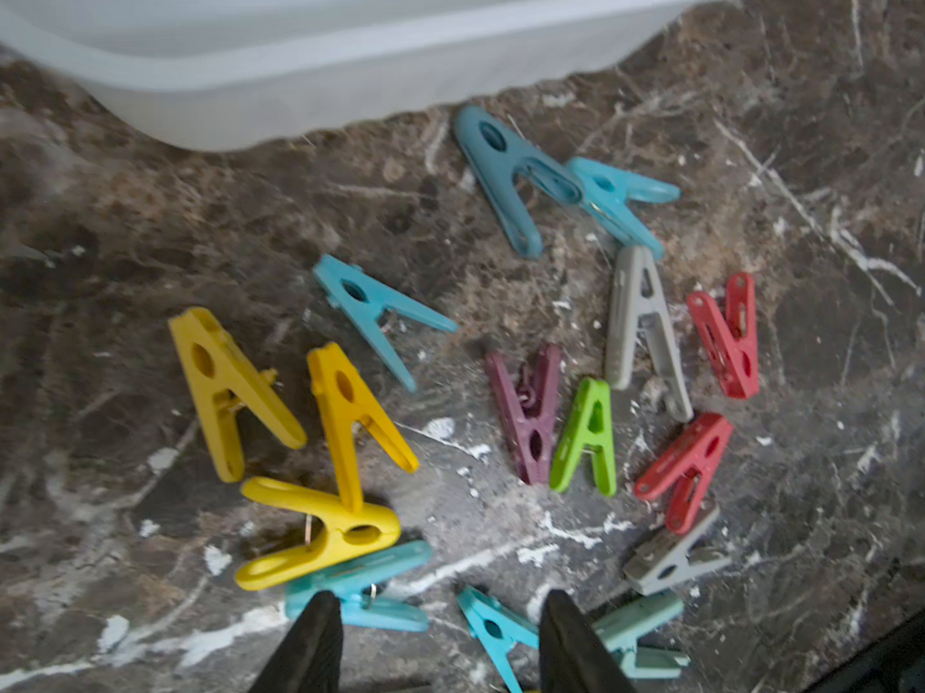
TCP delta to the teal pin at (494, 635)	0.024 meters to the right; 0.084 meters down; 0.052 meters forward
